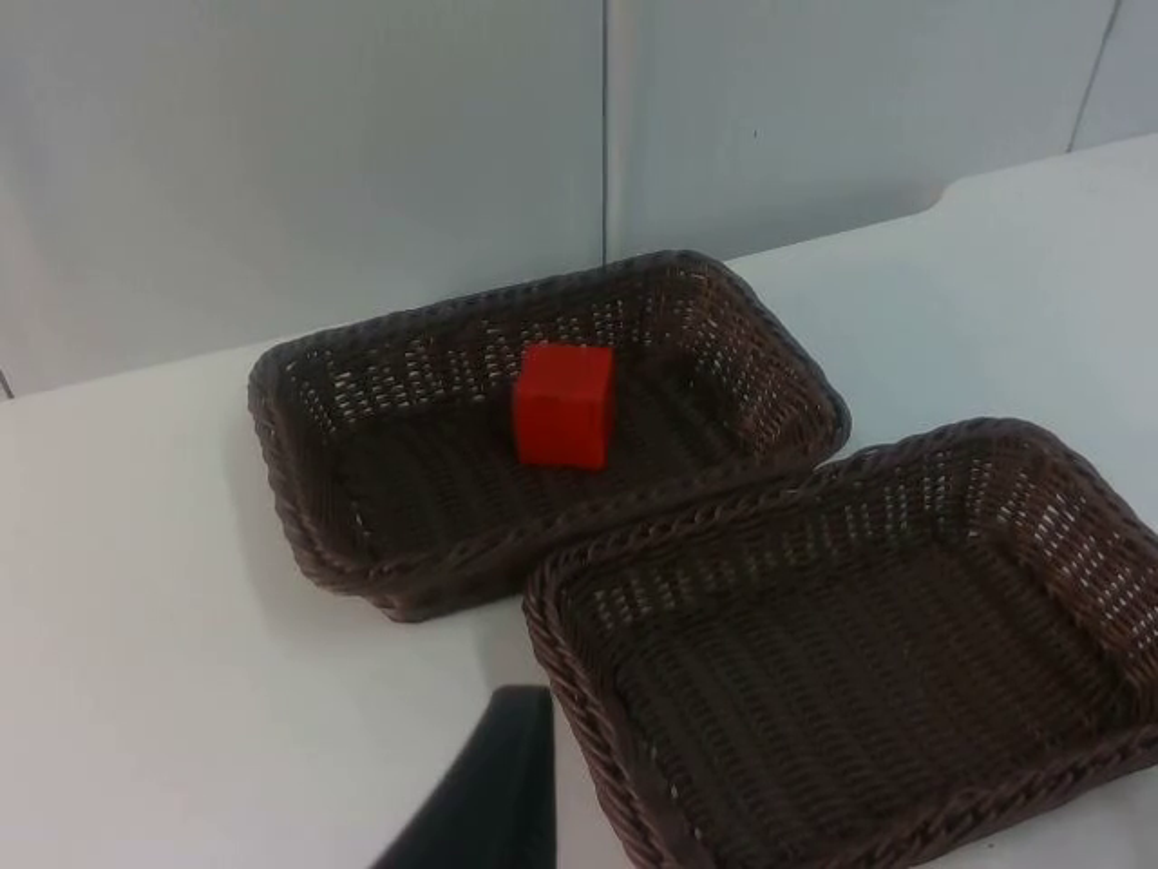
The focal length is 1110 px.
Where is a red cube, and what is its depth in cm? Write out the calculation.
Location: (565, 397)
Endpoints: (563, 344), (563, 464)
Size in pixels = 464 - 344 = 120 px
True size ≈ 6.5 cm
Distance = focal length · true size / size in pixels = 1110 · 6.5 / 120 = 60.1 cm
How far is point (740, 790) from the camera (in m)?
0.484
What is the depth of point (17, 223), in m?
0.603
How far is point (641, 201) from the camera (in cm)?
75.7
